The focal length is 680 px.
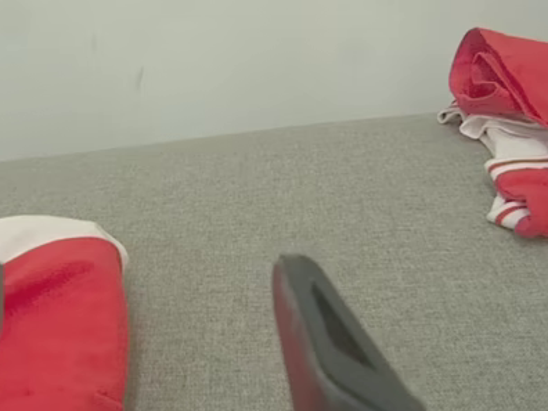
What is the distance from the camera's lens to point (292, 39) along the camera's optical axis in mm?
605

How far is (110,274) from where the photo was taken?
246 mm

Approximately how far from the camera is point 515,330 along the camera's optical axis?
25.6cm

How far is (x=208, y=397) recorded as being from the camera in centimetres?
23.1

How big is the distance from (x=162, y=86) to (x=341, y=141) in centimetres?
24.4

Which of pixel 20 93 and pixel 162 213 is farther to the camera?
pixel 20 93

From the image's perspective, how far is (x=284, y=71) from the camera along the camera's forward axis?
616 millimetres

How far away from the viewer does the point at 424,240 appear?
1.022ft

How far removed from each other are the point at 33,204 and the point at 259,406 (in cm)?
20.4

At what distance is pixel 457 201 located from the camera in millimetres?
340

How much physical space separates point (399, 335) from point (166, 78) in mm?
417

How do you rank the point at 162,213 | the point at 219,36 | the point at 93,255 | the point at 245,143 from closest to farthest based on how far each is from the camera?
the point at 93,255 < the point at 162,213 < the point at 245,143 < the point at 219,36

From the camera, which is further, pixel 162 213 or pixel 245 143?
pixel 245 143

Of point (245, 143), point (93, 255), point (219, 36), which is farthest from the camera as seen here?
point (219, 36)

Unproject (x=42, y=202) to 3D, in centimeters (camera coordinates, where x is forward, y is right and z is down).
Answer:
(36.9, -12.9, -0.3)

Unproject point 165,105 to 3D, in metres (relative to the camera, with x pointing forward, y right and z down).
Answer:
(0.623, -0.100, -0.091)

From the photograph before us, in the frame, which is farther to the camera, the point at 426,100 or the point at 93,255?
the point at 426,100

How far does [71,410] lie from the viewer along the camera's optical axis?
19.4cm

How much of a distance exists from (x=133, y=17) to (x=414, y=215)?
36.0 centimetres

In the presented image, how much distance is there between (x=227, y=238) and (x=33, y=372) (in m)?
0.133

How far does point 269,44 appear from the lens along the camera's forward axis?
1.988ft

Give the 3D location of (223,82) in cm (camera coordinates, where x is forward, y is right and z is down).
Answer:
(61.7, -4.6, -11.0)

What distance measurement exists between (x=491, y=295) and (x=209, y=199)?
0.489ft
